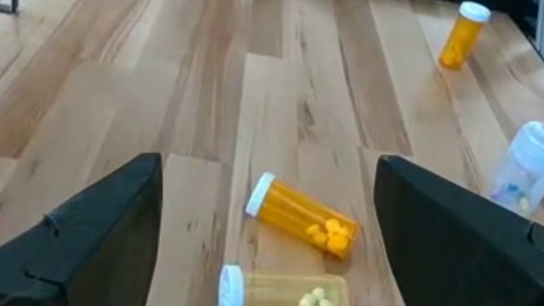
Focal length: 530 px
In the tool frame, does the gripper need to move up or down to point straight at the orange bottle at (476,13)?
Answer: For pointing at the orange bottle at (476,13), the required vertical shift in the gripper's own frame is down.
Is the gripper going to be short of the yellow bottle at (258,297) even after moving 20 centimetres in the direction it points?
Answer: nope
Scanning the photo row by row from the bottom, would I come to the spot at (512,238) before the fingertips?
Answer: Yep.
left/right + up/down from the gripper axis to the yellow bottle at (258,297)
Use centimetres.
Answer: Go 0.3 centimetres to the right and 13.0 centimetres down.
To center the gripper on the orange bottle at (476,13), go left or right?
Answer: From what I can see, right.
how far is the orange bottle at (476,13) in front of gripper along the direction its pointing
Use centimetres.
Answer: Roughly 36.7 centimetres ahead of the tips.
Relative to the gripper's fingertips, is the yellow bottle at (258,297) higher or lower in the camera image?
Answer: The yellow bottle at (258,297) is lower in the camera image.
